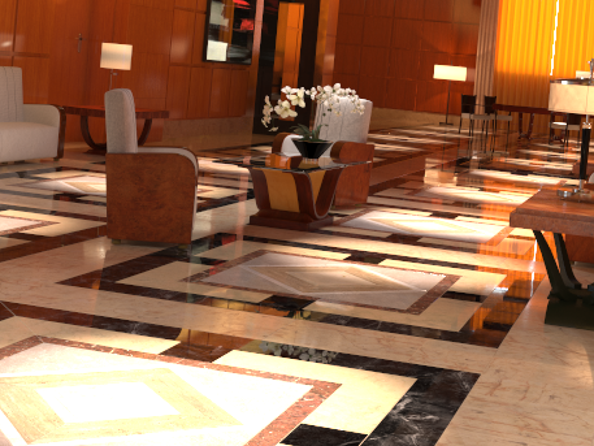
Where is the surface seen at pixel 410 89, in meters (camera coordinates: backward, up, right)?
(-30.07, 3.51, 2.97)

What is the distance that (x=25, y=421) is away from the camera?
3896 millimetres

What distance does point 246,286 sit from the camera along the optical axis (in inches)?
251

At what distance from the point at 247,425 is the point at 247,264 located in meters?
3.07

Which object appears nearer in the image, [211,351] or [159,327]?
[211,351]

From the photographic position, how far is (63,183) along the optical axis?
33.7 feet

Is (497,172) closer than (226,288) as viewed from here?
No

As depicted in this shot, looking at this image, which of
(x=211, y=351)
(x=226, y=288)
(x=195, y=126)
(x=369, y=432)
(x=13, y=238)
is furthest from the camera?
(x=195, y=126)

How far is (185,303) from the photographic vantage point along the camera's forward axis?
230 inches

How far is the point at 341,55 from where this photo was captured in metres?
30.6

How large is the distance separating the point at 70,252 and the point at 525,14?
23.6 metres

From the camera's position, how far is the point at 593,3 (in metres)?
28.3

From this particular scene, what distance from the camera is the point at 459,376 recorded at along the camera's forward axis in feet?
15.9

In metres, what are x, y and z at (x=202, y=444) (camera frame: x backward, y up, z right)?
(-3.80, -0.70, -0.30)

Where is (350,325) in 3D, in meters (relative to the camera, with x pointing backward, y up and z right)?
(-5.63, -0.49, 0.26)

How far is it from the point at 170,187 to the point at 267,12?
39.8 ft

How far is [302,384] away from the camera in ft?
15.0

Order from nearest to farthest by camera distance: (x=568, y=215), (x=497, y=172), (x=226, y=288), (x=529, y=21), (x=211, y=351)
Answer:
(x=211, y=351) < (x=568, y=215) < (x=226, y=288) < (x=497, y=172) < (x=529, y=21)

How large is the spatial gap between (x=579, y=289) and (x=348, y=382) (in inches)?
92.7

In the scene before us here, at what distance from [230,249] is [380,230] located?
69.7 inches

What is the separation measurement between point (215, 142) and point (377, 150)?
2.73 meters

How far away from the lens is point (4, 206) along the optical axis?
28.4 feet
